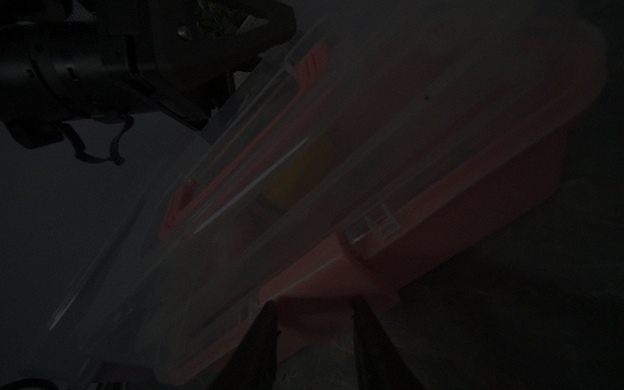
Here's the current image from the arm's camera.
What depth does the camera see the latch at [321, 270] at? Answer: 9 centimeters
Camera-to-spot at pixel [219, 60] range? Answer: 12 centimeters
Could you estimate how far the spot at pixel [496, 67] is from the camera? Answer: 6 centimeters
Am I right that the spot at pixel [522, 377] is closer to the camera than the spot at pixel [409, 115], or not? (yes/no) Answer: no
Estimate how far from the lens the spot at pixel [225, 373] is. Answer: 6 centimeters
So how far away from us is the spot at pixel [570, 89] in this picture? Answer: 6 centimeters
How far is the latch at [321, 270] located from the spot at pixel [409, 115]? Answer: 6 centimeters
